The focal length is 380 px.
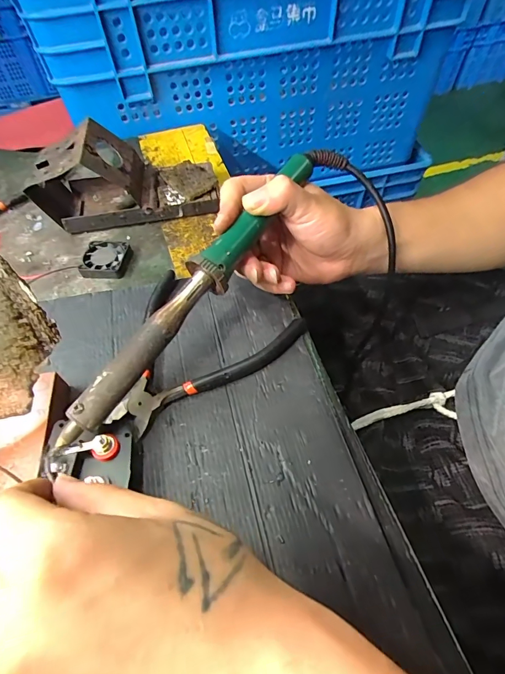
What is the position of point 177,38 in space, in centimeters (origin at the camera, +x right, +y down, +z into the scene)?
(-8.9, -35.5, 45.1)

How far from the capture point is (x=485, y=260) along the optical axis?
0.359 metres

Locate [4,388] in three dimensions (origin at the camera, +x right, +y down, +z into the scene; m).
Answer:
(-0.152, 0.031, 0.232)

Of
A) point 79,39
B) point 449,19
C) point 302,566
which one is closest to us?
point 302,566

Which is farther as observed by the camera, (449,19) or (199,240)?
(449,19)

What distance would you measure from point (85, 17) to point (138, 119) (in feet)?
0.387

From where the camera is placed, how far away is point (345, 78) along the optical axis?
534mm

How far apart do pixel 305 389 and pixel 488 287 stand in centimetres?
31.1

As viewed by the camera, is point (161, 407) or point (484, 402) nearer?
point (161, 407)

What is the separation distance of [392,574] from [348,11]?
1.948ft

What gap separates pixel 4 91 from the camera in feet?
4.870

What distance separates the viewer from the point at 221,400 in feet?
0.897

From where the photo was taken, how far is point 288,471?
0.787ft

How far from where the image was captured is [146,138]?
1.648ft

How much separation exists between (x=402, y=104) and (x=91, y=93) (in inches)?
17.73

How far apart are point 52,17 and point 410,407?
564mm

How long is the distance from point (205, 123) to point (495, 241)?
411 millimetres

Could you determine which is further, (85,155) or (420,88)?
(420,88)

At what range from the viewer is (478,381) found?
36.3 centimetres

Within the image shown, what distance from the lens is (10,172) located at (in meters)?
0.456

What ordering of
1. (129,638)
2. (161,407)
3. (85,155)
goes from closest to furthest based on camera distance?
(129,638) < (161,407) < (85,155)

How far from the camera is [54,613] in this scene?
104 mm

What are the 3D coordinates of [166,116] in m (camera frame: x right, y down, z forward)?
(-0.118, -0.304, 0.521)
